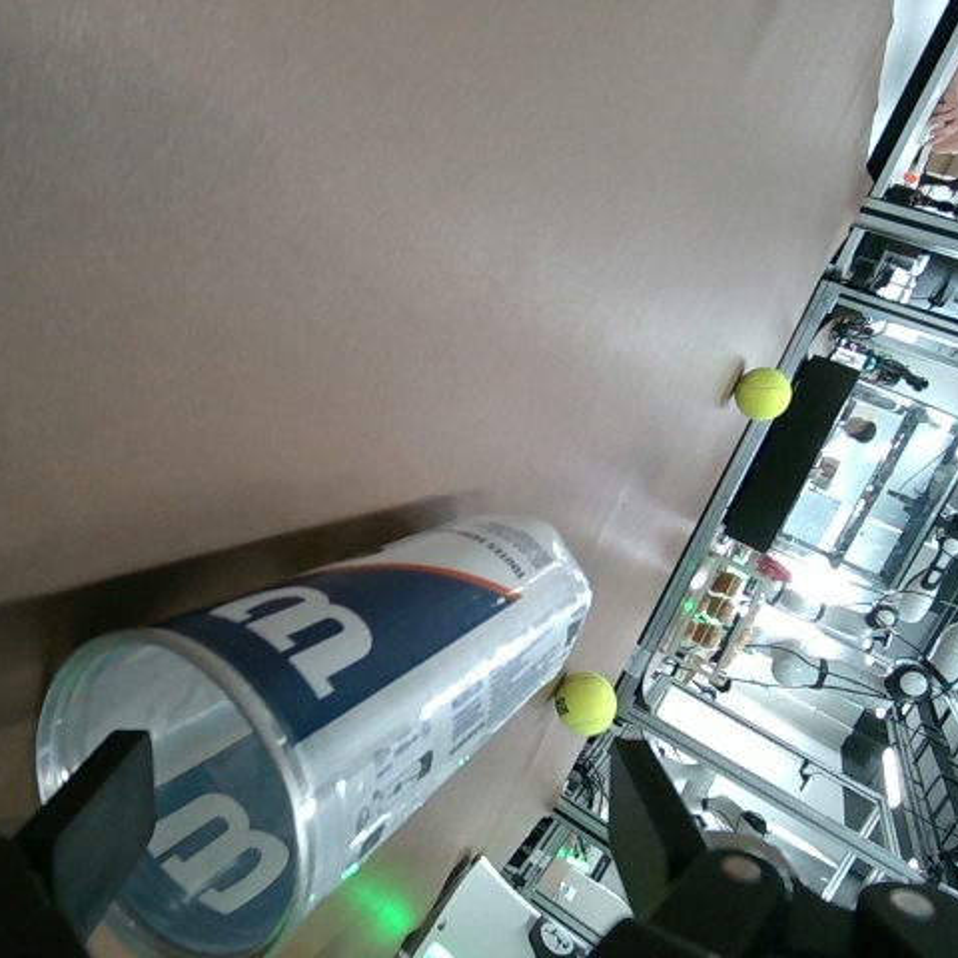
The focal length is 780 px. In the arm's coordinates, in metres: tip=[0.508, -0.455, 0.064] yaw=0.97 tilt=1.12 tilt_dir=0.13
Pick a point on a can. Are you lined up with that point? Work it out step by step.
Can: at (366, 677)
Where the gripper would land, going straight down: (360, 764)
Gap right in the picture ≈ 0.016 m
Gap up in the picture ≈ 0.003 m
Picture right, in the arm's axes = (cos(yaw), sin(yaw)) = (cos(0.97), sin(0.97)) = (0.565, 0.825)
Picture up, in the arm's axes = (-sin(yaw), cos(yaw)) = (-0.825, 0.565)
Move = gap right * picture right + gap up * picture up = 0.016 * (0.565, 0.825) + 0.003 * (-0.825, 0.565) = (0.007, 0.015) m
Goal = tip + move = (0.508, -0.455) + (0.007, 0.015) = (0.515, -0.440) m
Length of the move = sqrt(0.007^2 + 0.015^2) = 0.017 m
Lined up (within 0.02 m)? 0.017 < 0.02, so yes
